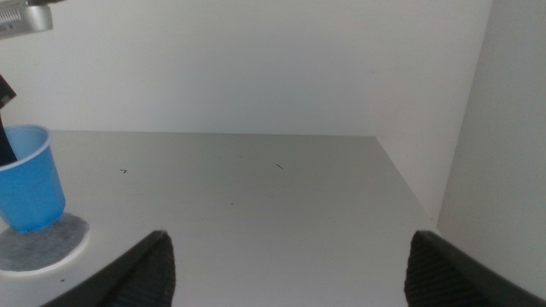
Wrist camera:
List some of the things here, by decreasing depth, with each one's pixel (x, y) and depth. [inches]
- gray round coaster: [32, 251], 14.4 in
- blue plastic cup: [32, 197], 13.9 in

